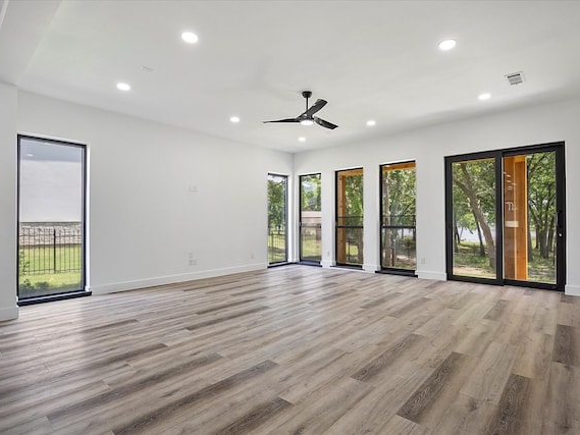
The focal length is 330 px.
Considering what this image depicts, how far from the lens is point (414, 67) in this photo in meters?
3.79

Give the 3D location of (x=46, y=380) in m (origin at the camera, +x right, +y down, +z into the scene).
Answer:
(-1.74, 1.17, 2.38)

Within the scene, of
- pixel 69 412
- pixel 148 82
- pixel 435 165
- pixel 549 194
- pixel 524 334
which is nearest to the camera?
pixel 69 412

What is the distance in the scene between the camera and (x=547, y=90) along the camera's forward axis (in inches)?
175

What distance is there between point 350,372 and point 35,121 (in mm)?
5204

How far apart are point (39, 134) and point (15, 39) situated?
202 cm

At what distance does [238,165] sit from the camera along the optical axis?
7.22 m

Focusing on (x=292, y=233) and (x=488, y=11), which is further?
(x=292, y=233)

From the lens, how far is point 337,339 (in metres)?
3.09

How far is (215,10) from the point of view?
2.80 m

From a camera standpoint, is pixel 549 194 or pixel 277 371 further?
pixel 549 194

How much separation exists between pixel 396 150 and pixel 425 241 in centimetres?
197

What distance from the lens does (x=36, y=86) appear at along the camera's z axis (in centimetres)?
435

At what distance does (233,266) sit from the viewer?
7.07 m

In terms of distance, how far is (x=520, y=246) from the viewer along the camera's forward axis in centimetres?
542

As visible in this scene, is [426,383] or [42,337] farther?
[42,337]

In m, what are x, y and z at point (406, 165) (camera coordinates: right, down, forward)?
(2.45, -1.09, 6.85)

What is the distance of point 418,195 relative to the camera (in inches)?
253

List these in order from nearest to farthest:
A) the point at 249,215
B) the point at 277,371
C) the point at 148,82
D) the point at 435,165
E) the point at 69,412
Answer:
the point at 69,412 < the point at 277,371 < the point at 148,82 < the point at 435,165 < the point at 249,215

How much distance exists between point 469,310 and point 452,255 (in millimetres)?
2162

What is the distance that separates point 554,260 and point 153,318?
5.89 metres

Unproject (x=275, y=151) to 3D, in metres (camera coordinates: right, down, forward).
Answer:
(-0.35, -1.64, 8.13)

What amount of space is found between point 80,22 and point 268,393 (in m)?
3.47
